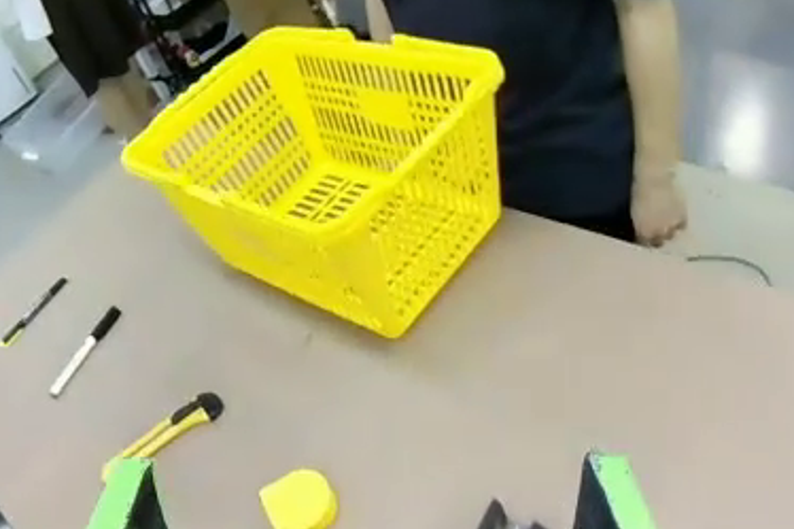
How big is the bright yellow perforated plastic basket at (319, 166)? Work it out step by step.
Real span ≈ 32.5 cm
Edge pixels: (240, 269), (447, 45)
Apparent span = √((447 − 240)² + (269 − 45)²) = 305 px
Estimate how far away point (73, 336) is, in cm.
92.4
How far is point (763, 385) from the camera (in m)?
0.561
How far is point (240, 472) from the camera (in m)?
0.686
